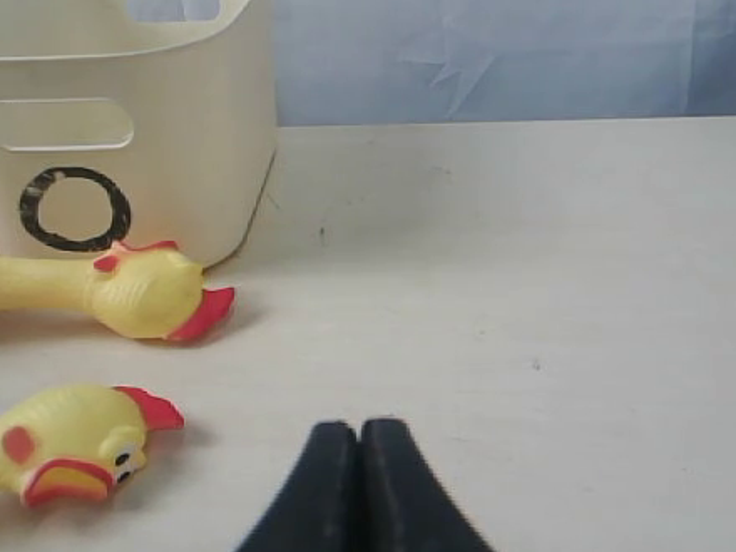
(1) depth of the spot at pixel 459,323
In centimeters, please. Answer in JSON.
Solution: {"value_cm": 45.2}
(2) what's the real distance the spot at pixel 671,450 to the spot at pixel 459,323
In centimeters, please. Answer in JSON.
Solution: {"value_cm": 12.9}
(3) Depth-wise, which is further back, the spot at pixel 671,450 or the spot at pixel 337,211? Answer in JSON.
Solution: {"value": "spot at pixel 337,211"}
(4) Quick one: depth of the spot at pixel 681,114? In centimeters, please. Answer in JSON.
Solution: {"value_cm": 78.9}
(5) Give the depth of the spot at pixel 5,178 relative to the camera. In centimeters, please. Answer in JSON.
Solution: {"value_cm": 46.0}
